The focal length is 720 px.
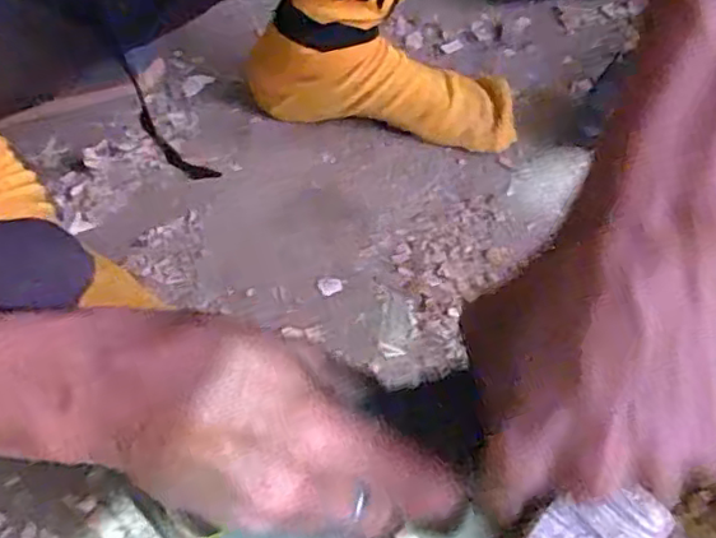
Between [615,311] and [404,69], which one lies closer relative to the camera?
[615,311]

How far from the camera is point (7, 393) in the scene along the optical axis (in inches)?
9.79

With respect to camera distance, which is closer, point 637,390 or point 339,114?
point 637,390

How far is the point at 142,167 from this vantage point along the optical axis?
57.7 cm

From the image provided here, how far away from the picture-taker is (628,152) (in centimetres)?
19.6

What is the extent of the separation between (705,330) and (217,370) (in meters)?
0.157

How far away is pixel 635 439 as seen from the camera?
202 millimetres

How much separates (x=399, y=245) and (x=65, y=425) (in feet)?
0.973

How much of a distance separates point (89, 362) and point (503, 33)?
1.739 ft

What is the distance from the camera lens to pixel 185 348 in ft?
0.840

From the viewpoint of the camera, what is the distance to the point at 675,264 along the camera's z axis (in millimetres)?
197

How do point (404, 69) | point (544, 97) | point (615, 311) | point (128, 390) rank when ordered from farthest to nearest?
1. point (544, 97)
2. point (404, 69)
3. point (128, 390)
4. point (615, 311)

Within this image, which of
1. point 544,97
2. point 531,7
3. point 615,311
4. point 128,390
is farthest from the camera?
point 531,7

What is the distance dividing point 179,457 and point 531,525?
17.8 centimetres

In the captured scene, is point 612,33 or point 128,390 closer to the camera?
point 128,390

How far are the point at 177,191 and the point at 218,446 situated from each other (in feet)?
1.130

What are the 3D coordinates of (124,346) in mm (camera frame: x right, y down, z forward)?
(-76, 25, 256)

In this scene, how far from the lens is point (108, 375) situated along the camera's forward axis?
0.832ft

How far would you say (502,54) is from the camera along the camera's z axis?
0.650m

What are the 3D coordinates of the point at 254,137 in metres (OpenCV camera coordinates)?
(-0.080, -0.107, 0.595)

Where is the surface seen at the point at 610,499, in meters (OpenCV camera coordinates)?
(0.121, 0.109, 0.332)

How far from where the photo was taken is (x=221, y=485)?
250 millimetres

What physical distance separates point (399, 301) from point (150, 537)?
19.6cm
